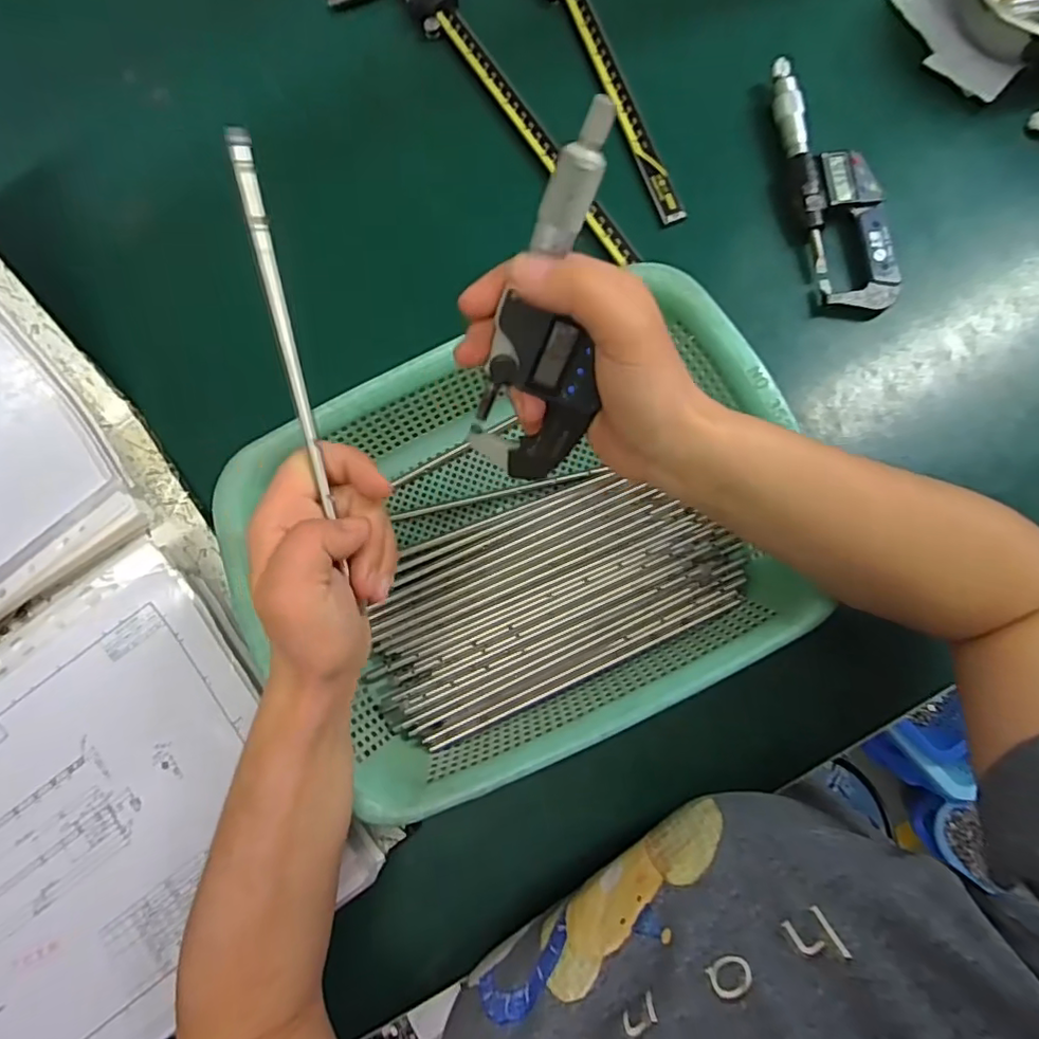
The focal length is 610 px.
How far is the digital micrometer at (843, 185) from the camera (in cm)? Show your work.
Edge pixels: (783, 55), (848, 309)
Real size: about 17.4 cm
Size in pixels = sqrt((848 - 783)^2 + (309 - 55)^2) = 262 px
Distance from the camera = focal length * real size / size in pixels = 610 * 17.4 / 262 = 40.5 cm
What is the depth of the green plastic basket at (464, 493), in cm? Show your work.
Edge pixels: (256, 673), (788, 407)
Real size: about 34.0 cm
Size in pixels = sqrt((788 - 256)^2 + (673 - 407)^2) = 595 px
Distance from the camera = focal length * real size / size in pixels = 610 * 34.0 / 595 = 34.9 cm
